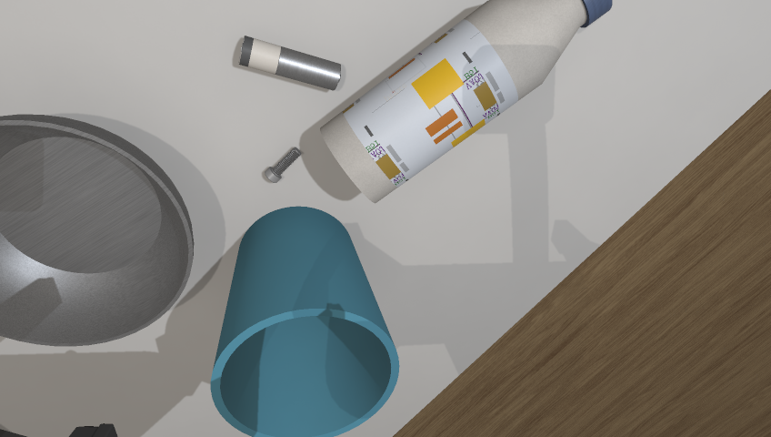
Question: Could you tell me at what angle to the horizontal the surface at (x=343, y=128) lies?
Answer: ~65 deg.

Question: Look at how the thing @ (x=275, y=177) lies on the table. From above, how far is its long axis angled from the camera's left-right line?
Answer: ~42 deg.

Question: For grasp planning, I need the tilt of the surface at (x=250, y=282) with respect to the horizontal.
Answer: ~86 deg.

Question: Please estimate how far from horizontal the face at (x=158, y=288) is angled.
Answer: ~64 deg.

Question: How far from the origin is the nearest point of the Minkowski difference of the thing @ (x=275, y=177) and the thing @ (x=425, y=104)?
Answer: ~0.020 metres.

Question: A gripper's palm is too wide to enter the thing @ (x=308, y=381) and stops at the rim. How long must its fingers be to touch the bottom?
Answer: ~0.098 metres.

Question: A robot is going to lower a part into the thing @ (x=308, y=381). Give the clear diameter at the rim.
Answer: ~0.079 metres.

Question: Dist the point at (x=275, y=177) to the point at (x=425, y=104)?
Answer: ~0.099 metres.

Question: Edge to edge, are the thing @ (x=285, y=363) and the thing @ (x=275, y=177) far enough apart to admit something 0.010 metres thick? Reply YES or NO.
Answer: YES.

